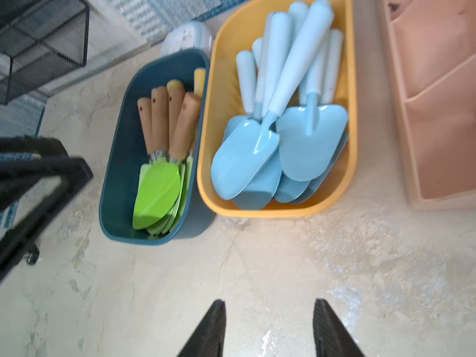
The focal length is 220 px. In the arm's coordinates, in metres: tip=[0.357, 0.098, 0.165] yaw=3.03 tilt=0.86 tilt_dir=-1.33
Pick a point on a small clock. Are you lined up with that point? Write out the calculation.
Small clock: pixel (191, 35)
Going straight down, the gripper lands at: (323, 291)
Gap right in the image ≈ -0.183 m
Gap up in the image ≈ 0.366 m
Image right, in the arm's axes = (cos(yaw), sin(yaw)) = (cos(3.03), sin(3.03)) = (-0.994, 0.111)
Image up, in the arm's axes = (-sin(yaw), cos(yaw)) = (-0.111, -0.994)
Move = gap right * image right + gap up * image up = -0.183 * (-0.994, 0.111) + 0.366 * (-0.111, -0.994) = (0.141, -0.384) m
New position = tip + move = (0.357, 0.098) + (0.141, -0.384) = (0.498, -0.286) m
Length of the move = sqrt(0.141^2 + (-0.384)^2) = 0.409 m
Lined up (within 0.02 m)? 0.409 >= 0.02, so no
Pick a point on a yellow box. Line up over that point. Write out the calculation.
Yellow box: pixel (242, 28)
Going straight down, the gripper lands at: (323, 291)
Gap right in the image ≈ -0.071 m
Gap up in the image ≈ 0.299 m
Image right, in the arm's axes = (cos(yaw), sin(yaw)) = (cos(3.03), sin(3.03)) = (-0.994, 0.111)
Image up, in the arm's axes = (-sin(yaw), cos(yaw)) = (-0.111, -0.994)
Move = gap right * image right + gap up * image up = -0.071 * (-0.994, 0.111) + 0.299 * (-0.111, -0.994) = (0.037, -0.305) m
New position = tip + move = (0.357, 0.098) + (0.037, -0.305) = (0.394, -0.207) m
Length of the move = sqrt(0.037^2 + (-0.305)^2) = 0.307 m
Already lined up (within 0.02 m)? 0.307 >= 0.02, so no
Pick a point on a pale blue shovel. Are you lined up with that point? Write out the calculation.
Pale blue shovel: pixel (249, 147)
Going straight down, the gripper lands at: (323, 291)
Gap right in the image ≈ -0.066 m
Gap up in the image ≈ 0.145 m
Image right, in the arm's axes = (cos(yaw), sin(yaw)) = (cos(3.03), sin(3.03)) = (-0.994, 0.111)
Image up, in the arm's axes = (-sin(yaw), cos(yaw)) = (-0.111, -0.994)
Move = gap right * image right + gap up * image up = -0.066 * (-0.994, 0.111) + 0.145 * (-0.111, -0.994) = (0.050, -0.151) m
New position = tip + move = (0.357, 0.098) + (0.050, -0.151) = (0.407, -0.053) m
Length of the move = sqrt(0.050^2 + (-0.151)^2) = 0.159 m
Lined up (within 0.02 m)? 0.159 >= 0.02, so no
